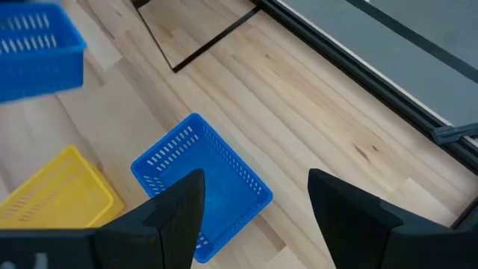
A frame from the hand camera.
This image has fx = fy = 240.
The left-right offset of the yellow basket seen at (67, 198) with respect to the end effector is twenty-seven centimetres left.
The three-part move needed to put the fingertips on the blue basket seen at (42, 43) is twenty-six centimetres left, six centimetres up and twenty-four centimetres forward.
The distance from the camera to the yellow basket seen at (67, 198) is thirty-seven centimetres.
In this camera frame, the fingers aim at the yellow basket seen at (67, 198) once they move down.
